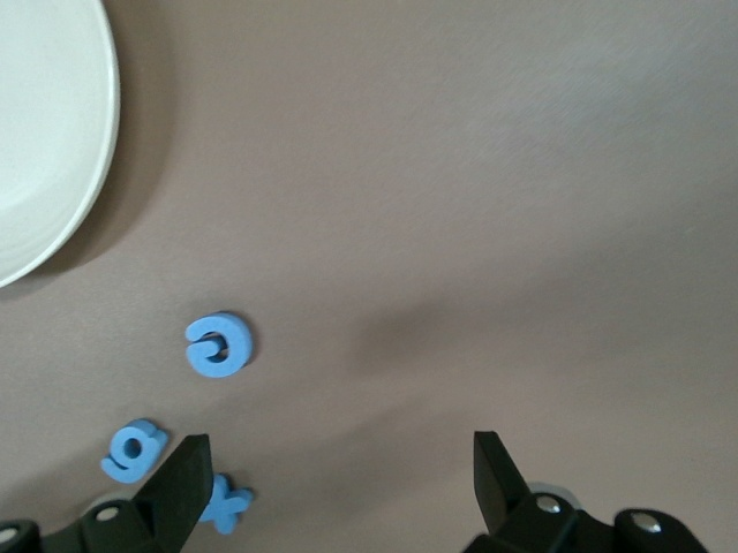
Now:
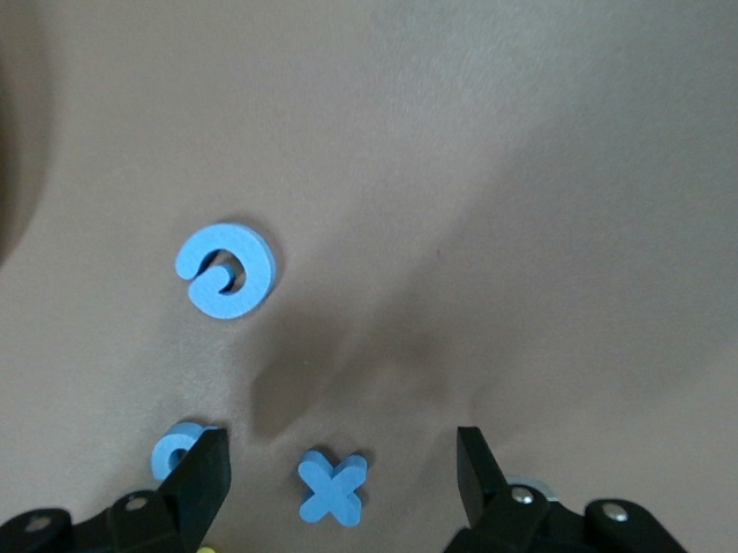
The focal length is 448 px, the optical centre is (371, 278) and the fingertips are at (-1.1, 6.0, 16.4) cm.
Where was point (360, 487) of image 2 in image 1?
[240, 512]
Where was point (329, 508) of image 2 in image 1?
[213, 517]
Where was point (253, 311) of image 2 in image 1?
[225, 377]
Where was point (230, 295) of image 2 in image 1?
[213, 362]
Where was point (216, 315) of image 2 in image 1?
[199, 370]
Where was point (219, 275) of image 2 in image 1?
[211, 348]
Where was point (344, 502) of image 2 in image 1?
[224, 517]
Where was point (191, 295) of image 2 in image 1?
[188, 351]
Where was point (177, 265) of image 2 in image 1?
[186, 331]
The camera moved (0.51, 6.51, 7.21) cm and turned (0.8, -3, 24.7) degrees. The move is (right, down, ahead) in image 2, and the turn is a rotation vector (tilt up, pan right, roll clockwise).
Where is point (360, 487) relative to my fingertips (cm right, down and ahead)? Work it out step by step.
Match in image 1: (240, 512)
Lens distortion: small
With the camera's turn undone = (240, 512) rotated by (-0.8, 3, -24.7) degrees = (374, 547)
Parallax in y = 547 - 487 = 60 px
Pixels from centre = 547 - 278 = 269 px
Depth = (focal length × move down - pixels from centre × move ahead) / parallax = (448 × 6.51 - 269 × 7.21) / 60 = (2916.48 - 1939.49) / 60 = 976.99 / 60 = 16.3 cm
Right of the camera = (x - centre x) × depth / focal length = (360 - 371) × 16.3 / 448 = -0.4 cm
Down from the camera = (y - centre y) × depth / focal length = (487 - 278) × 16.3 / 448 = 7.6 cm
From the fingertips = (right, down, depth) - fingertips = (-0.4, 7.6, 16.3) - (-1.1, 6.0, 16.4) = (0.7, 1.6, -0.1) cm
Is that point where the fingertips would close? maybe
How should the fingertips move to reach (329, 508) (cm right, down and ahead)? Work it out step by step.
Match in image 1: (213, 517)
Lens distortion: small
With the camera's turn undone = (213, 517) rotated by (-0.8, 3, -24.7) degrees = (351, 562)
Parallax in y = 562 - 508 = 54 px
Pixels from centre = 562 - 278 = 284 px
Depth = (focal length × move down - pixels from centre × move ahead) / parallax = (448 × 6.51 - 284 × 7.21) / 54 = (2916.48 - 2047.64) / 54 = 868.84 / 54 = 16.1 cm
Right of the camera = (x - centre x) × depth / focal length = (329 - 371) × 16.1 / 448 = -1.5 cm
Down from the camera = (y - centre y) × depth / focal length = (508 - 278) × 16.1 / 448 = 8.3 cm
From the fingertips = (right, down, depth) - fingertips = (-1.5, 8.3, 16.1) - (-1.1, 6.0, 16.4) = (-0.4, 2.3, -0.3) cm
Is that point where the fingertips would close? no
